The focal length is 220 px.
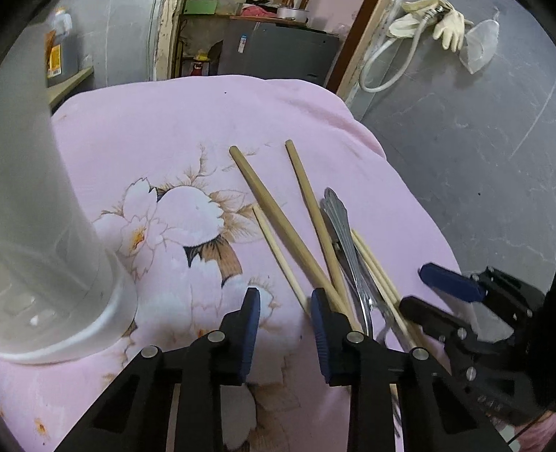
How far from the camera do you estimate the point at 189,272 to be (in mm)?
116

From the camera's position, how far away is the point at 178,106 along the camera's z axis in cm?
21.6

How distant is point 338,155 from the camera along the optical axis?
0.743 feet

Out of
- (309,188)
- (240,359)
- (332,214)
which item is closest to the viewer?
(240,359)

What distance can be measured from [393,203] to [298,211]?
10.8 cm

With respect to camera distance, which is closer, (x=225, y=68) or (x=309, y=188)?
(x=309, y=188)

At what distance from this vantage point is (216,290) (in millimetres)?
115

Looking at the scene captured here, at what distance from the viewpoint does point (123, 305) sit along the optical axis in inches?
3.30

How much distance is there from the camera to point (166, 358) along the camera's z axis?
0.065 metres

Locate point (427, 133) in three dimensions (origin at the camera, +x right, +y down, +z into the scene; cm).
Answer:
(51.9, -33.2, 60.5)

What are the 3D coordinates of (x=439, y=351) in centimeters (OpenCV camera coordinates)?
(12.2, 9.3, 11.5)

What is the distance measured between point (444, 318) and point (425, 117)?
0.785 meters

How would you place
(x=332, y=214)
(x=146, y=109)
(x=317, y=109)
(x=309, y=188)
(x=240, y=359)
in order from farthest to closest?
(x=317, y=109), (x=146, y=109), (x=309, y=188), (x=332, y=214), (x=240, y=359)

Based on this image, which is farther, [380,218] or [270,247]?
[380,218]

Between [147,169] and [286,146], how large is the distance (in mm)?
131

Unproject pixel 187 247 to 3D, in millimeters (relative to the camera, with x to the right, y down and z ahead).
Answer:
(-54, 12, 125)

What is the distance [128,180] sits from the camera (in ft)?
0.462

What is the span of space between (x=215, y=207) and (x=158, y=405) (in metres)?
0.125

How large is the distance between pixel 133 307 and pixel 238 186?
0.113 meters

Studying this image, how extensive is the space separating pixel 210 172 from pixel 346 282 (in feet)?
0.425

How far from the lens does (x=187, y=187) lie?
15.2 cm

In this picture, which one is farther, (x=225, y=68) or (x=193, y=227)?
(x=225, y=68)

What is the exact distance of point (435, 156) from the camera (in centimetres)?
59.7
